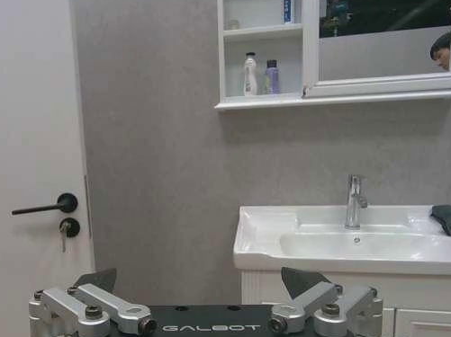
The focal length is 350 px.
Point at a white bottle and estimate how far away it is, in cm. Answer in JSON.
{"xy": [250, 85], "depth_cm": 121.4}
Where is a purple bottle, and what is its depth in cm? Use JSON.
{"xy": [273, 85], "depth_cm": 122.4}
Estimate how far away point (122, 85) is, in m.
1.389
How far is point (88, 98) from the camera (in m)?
1.422
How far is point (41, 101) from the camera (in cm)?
86.0
